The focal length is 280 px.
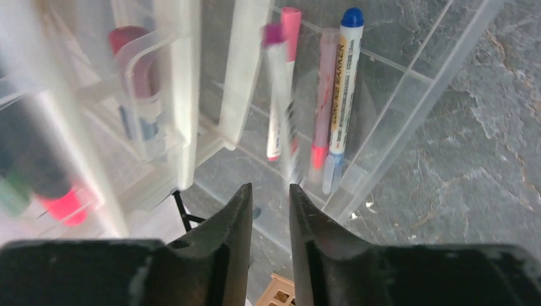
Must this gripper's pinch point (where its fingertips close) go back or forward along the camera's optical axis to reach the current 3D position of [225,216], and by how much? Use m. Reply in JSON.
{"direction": "back", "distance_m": 0.053}

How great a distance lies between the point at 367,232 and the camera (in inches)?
9.95

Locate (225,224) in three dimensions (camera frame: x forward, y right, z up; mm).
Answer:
(89, -16, -23)

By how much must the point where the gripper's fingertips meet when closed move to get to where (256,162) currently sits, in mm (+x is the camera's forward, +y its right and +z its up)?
(144, -18, 10)

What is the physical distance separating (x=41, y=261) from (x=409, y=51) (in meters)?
0.167

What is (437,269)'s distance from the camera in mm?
32

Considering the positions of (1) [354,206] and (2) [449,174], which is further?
(1) [354,206]

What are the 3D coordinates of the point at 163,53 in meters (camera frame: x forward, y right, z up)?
(0.140, -0.057, 0.051)

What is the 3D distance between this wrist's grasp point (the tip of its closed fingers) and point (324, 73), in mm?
81

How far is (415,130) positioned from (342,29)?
0.077m

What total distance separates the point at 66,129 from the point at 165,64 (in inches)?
2.25

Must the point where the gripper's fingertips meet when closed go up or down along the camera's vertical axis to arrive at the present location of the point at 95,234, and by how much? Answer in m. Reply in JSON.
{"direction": "down", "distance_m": 0.036}

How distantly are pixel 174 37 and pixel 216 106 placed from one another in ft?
0.456

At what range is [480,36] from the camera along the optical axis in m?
0.127

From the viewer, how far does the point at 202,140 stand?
27.3 cm

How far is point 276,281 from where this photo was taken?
426 mm

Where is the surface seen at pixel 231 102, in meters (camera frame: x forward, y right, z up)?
(0.257, -0.040, 0.047)

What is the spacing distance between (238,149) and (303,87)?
0.123 meters

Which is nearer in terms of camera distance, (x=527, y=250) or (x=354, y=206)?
(x=527, y=250)

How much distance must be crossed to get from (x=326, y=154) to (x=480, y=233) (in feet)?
0.379

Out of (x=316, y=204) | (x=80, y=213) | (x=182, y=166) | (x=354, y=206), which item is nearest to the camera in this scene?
(x=80, y=213)

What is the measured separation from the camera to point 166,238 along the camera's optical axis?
525 millimetres

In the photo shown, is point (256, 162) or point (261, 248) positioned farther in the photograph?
point (261, 248)

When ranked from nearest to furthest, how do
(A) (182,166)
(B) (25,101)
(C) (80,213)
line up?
(B) (25,101) < (C) (80,213) < (A) (182,166)

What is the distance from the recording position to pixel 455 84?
0.144 m

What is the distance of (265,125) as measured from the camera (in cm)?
25.1

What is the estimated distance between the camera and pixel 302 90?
203 mm
